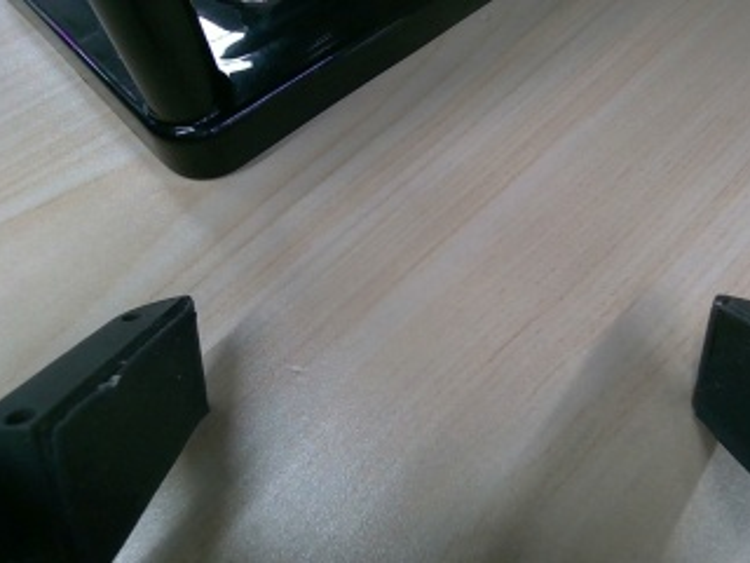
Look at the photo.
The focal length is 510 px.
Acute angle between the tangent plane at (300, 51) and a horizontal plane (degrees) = 2
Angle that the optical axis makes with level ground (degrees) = 64
